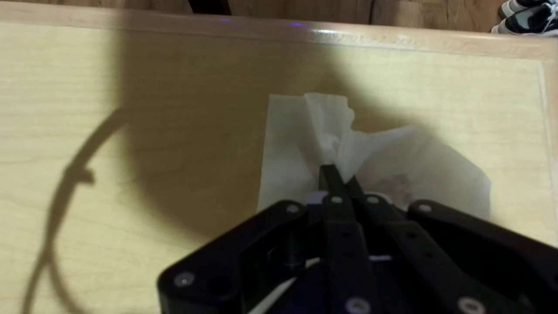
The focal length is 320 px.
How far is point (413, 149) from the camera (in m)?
0.165
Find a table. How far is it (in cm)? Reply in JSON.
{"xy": [65, 196], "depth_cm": 18.4}
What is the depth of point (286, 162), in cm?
17.2
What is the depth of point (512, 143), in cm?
18.2
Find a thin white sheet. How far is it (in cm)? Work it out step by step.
Pixel: (419, 165)
Opposite edges: (263, 151), (467, 158)
Span in the image = √((467 − 263)² + (158 − 151)²) = 204 px
Actual span ≈ 10.6 cm
Depth = focal length × actual span ÷ span in the image = 320 × 10.6 ÷ 204 = 16.6 cm
